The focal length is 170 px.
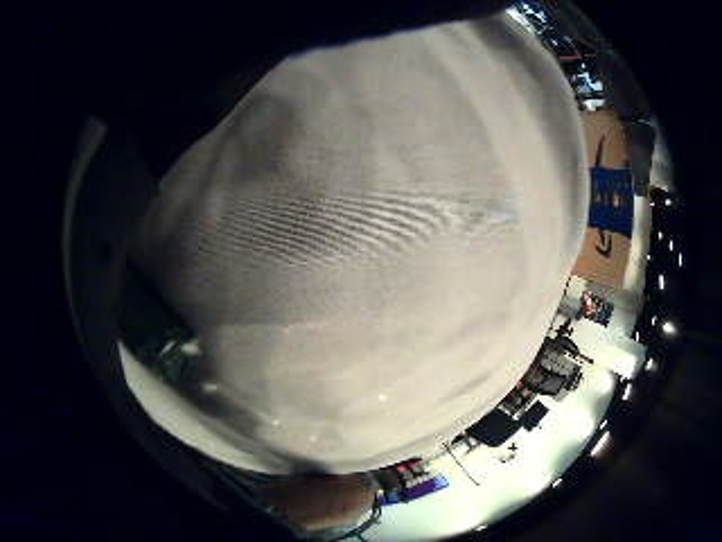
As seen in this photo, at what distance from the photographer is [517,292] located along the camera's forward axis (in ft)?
0.33

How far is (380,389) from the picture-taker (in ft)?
0.27
